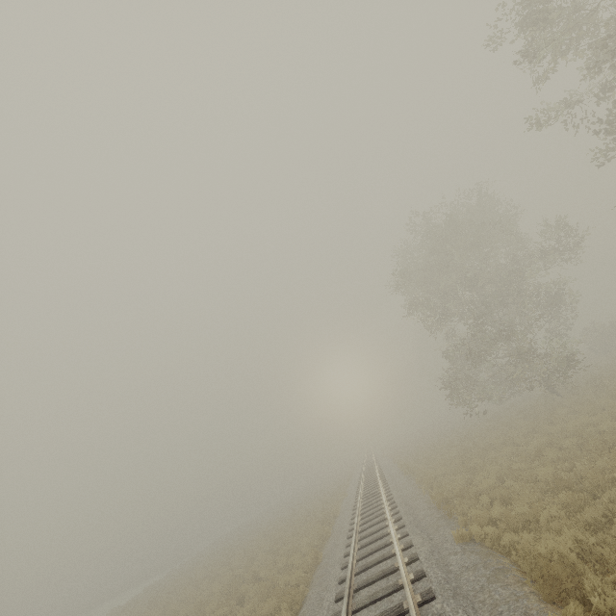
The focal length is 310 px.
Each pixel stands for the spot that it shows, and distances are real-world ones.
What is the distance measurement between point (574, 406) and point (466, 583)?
1527 centimetres

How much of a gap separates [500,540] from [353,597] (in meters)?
4.02

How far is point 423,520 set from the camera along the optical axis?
11359mm

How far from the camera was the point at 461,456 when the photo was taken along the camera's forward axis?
1778 cm

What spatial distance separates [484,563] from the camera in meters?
6.92

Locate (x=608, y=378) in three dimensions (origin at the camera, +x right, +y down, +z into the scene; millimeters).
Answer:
(17761, 4177, 18188)

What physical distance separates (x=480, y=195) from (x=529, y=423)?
723 inches

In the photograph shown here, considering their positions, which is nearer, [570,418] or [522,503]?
[522,503]

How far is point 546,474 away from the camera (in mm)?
9992

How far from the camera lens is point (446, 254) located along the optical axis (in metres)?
22.4

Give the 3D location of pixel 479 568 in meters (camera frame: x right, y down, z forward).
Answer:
(3.78, 5.72, 6.77)

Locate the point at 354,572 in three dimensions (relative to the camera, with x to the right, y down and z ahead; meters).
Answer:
(1.40, 7.91, 9.22)

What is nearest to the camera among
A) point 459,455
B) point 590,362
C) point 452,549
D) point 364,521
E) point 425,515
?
point 452,549

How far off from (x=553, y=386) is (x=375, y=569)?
17.7m

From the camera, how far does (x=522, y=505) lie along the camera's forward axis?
30.3 ft

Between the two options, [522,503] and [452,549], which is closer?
[452,549]

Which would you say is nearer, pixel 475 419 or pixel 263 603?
pixel 263 603

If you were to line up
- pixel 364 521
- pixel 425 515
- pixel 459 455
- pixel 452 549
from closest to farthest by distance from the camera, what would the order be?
pixel 452 549 → pixel 425 515 → pixel 364 521 → pixel 459 455

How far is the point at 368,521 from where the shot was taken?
14.0 m

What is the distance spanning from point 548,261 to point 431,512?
19539 millimetres
